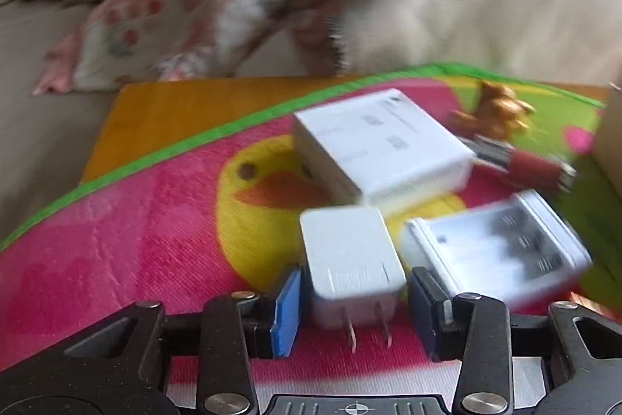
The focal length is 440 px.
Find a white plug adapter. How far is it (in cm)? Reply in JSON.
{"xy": [353, 272], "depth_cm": 13.7}
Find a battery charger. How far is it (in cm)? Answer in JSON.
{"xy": [499, 248], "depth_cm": 18.1}
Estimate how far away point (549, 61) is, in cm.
36.3
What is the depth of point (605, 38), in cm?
35.3
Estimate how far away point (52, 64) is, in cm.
43.1
